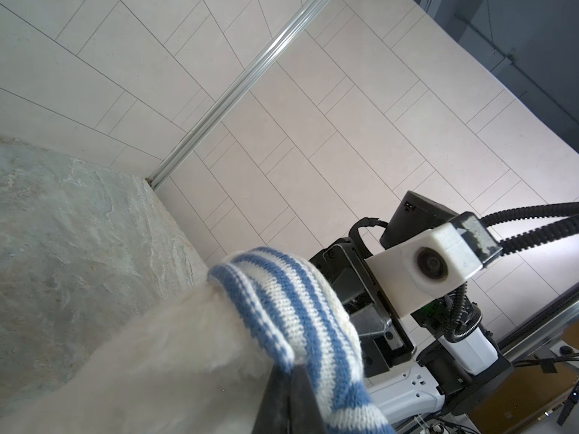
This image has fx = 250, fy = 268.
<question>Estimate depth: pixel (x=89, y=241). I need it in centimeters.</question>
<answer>47.0 cm</answer>
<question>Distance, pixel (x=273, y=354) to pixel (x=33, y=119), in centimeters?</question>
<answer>71.4 cm</answer>
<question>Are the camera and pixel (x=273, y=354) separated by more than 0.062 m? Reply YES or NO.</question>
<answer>YES</answer>
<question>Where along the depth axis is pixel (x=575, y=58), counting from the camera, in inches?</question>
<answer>65.8 in</answer>
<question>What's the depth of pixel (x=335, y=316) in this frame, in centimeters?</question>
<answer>10.5 cm</answer>
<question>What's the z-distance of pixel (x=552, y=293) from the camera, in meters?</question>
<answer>0.645 m</answer>
